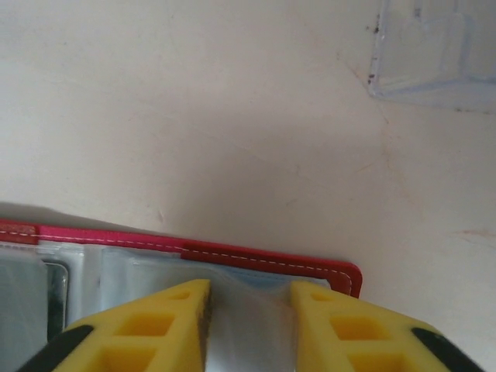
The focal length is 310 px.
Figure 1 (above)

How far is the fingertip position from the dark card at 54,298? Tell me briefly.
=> 6.0 cm away.
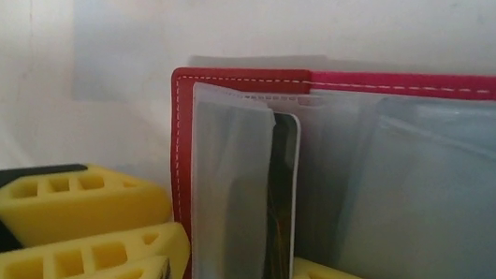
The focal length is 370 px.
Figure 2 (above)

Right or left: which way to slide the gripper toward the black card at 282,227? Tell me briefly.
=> I'm going with right.
